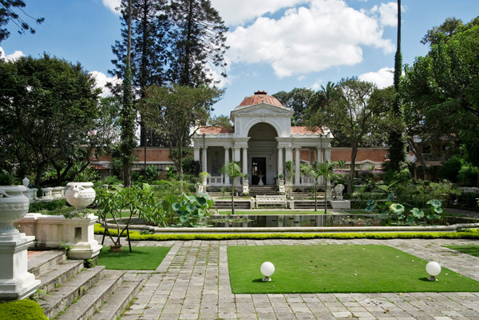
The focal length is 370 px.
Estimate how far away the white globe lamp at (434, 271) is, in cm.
718.8
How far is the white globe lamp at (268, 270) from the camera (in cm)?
699.2
